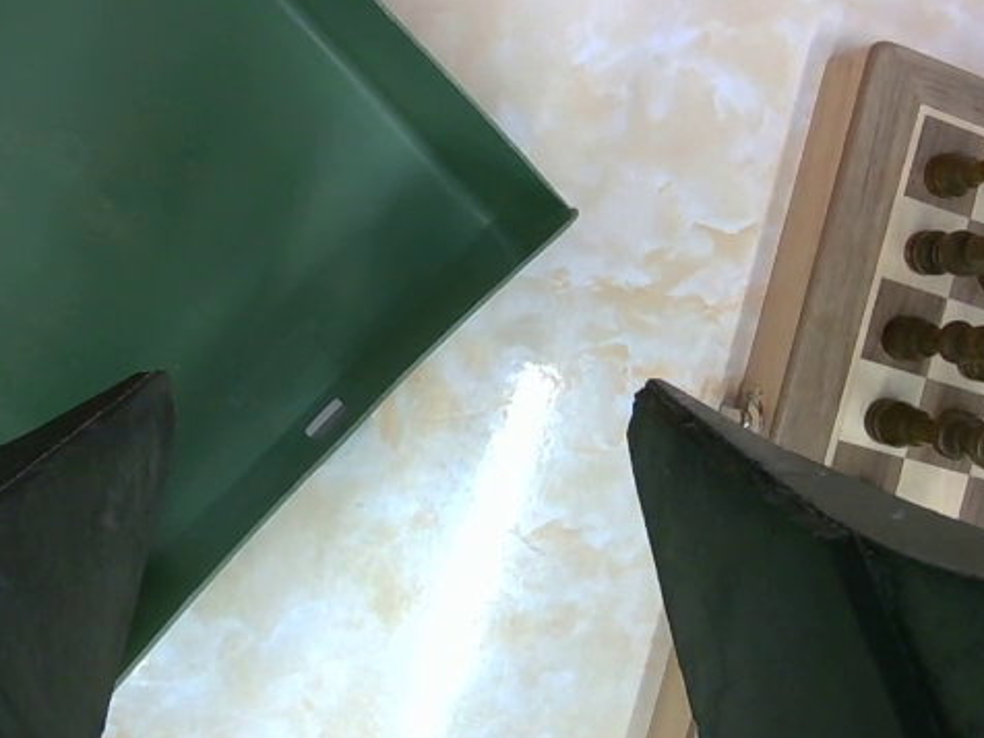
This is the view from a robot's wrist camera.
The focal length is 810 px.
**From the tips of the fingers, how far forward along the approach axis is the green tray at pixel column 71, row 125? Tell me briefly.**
Approx. 12.5cm.

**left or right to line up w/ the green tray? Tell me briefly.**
left

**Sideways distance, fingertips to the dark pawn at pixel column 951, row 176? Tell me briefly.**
Looks like 19.9cm right.

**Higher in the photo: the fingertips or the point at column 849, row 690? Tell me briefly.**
In the photo, the fingertips appear higher than the point at column 849, row 690.

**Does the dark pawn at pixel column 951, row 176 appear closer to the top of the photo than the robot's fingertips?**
Yes.

